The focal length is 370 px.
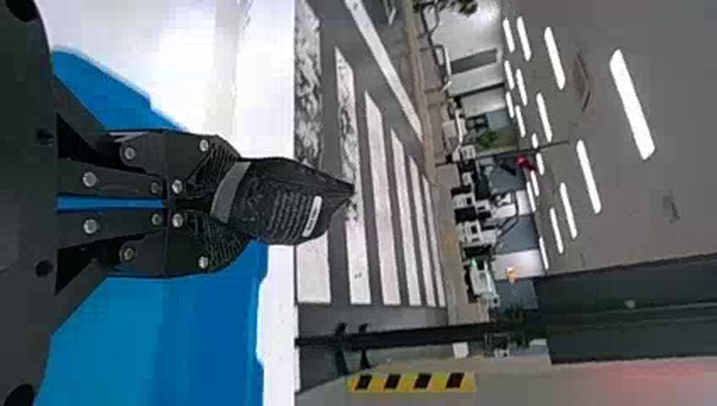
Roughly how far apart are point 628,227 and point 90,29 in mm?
5799

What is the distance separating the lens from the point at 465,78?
368.00 inches

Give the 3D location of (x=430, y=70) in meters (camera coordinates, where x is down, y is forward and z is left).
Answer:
(-3.033, 8.469, -1.526)

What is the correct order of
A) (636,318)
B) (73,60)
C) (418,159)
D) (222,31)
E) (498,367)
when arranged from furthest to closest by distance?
(418,159) → (498,367) → (636,318) → (222,31) → (73,60)

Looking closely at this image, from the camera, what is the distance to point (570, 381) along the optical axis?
190.0cm

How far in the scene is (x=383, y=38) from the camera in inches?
212.31

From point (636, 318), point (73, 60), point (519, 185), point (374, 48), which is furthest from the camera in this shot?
point (519, 185)

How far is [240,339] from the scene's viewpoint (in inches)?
14.18

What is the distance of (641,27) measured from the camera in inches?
142.65

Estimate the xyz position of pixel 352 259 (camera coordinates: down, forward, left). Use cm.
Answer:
(44.8, 282.6, 9.0)

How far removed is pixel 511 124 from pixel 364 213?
740.4 centimetres

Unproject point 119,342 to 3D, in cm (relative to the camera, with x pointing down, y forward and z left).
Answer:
(12.0, 30.9, 20.8)

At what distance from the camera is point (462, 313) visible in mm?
6929

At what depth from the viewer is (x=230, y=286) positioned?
385 mm

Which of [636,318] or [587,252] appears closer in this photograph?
[636,318]

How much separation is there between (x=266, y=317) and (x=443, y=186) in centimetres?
704.2

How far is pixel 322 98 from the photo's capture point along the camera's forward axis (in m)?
2.81

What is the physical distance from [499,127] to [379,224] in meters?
6.97

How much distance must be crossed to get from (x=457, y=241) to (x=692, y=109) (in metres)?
5.15

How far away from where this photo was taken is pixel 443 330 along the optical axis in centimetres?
150.6

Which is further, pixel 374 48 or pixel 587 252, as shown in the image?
pixel 587 252

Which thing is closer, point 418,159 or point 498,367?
point 498,367

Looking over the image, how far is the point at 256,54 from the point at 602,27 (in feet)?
17.41
